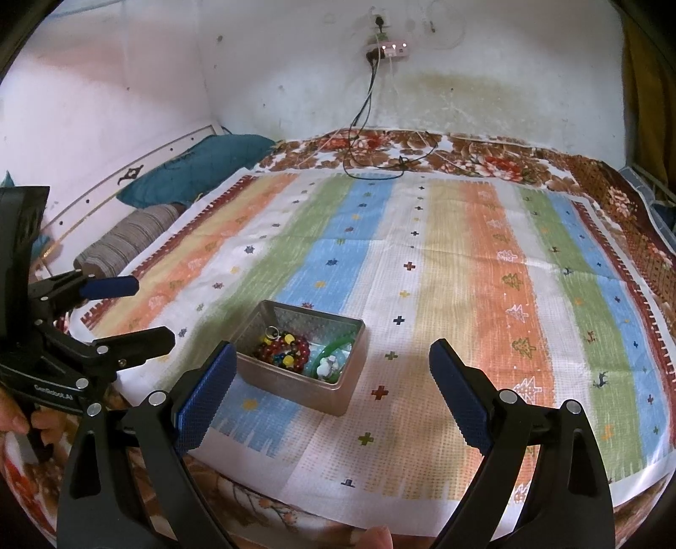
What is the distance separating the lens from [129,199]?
2.550 ft

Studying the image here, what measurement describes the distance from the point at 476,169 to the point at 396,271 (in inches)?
23.50

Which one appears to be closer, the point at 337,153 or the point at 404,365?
the point at 404,365

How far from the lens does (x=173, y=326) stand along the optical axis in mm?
388

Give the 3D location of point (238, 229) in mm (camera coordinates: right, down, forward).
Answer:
(-253, -120, 629)

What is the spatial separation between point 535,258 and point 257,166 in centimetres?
105.3

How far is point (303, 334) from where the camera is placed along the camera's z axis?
1.122 feet

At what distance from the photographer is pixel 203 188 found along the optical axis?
82.4 centimetres

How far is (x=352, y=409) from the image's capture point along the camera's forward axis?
263mm

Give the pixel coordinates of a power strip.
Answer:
(391, 49)

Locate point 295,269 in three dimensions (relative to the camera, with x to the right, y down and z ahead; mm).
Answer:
(-78, -12, 477)

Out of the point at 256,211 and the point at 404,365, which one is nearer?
the point at 404,365

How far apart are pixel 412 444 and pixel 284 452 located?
132 millimetres

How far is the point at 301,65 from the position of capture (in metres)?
0.87

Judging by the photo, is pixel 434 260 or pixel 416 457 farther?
pixel 434 260

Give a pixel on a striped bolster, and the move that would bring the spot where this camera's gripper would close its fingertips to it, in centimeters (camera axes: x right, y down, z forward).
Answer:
[127,239], offset (-64.4, -15.0, 47.0)

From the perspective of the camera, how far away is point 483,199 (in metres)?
0.60

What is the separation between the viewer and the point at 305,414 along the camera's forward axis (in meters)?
0.26

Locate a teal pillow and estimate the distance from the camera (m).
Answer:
(199, 167), 0.841 m

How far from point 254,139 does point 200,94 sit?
0.52 m
